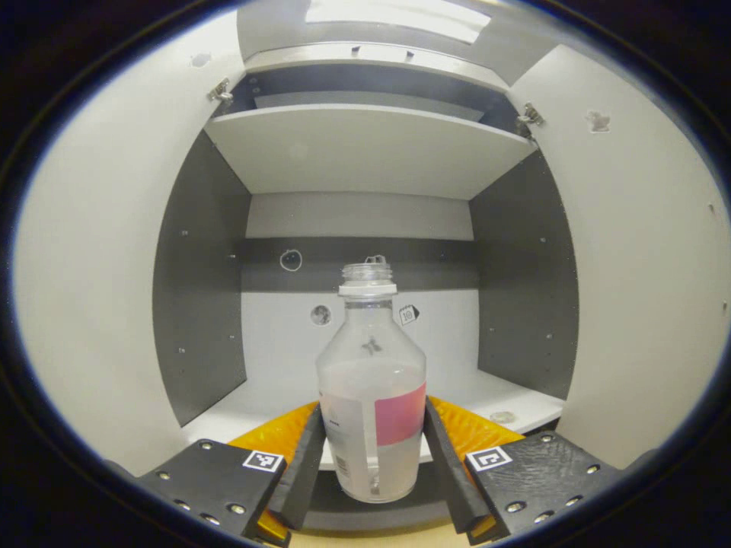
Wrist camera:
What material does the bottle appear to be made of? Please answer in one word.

Plastic

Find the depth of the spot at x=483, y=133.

0.278 meters.

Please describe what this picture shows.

A gripper with black and orange fingers holds an uncapped, translucent bottle with a pink and white label in front of an open, mostly empty grey and white cabinet.

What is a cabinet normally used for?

A cabinet is normally used for storing items.

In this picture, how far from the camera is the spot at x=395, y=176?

0.435 meters.

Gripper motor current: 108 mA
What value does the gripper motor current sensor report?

108 mA

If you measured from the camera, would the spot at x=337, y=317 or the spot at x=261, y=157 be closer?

The spot at x=261, y=157.

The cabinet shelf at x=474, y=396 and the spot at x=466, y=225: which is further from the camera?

The spot at x=466, y=225.

